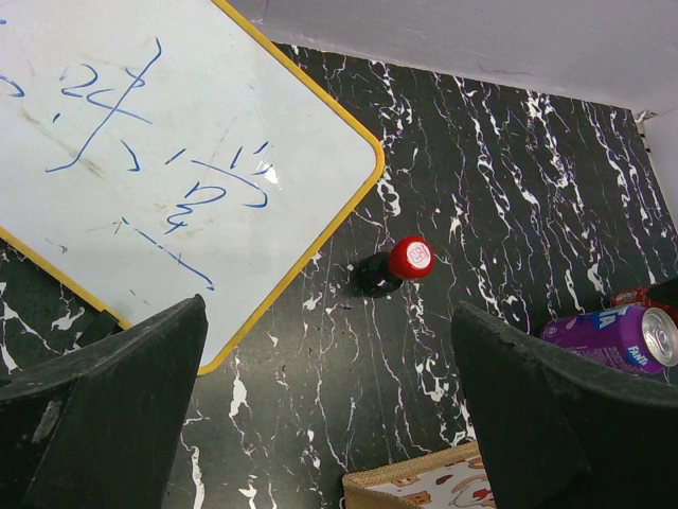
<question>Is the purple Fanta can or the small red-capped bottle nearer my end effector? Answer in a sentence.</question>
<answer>It's the small red-capped bottle that's closer.</answer>
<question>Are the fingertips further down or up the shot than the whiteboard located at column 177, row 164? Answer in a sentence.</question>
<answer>The fingertips are further down in the shot.</answer>
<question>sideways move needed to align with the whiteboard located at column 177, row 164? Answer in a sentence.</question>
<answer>It comes to 0.100 metres to the left.</answer>
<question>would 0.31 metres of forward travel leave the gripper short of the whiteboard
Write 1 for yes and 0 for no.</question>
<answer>0</answer>
